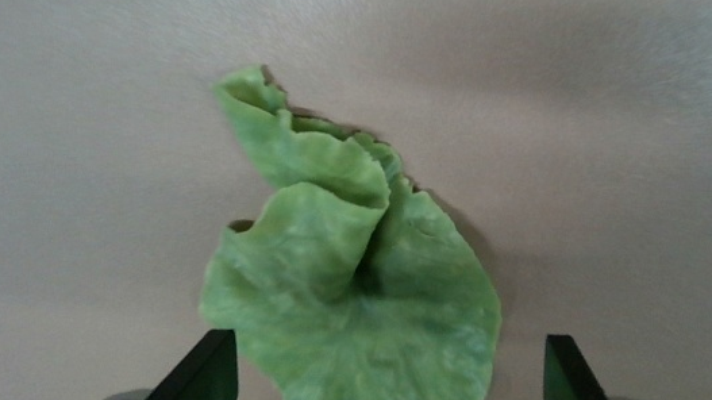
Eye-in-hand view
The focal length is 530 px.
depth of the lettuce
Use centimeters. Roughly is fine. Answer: The depth is 20 cm.
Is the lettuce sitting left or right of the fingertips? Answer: The answer is left.
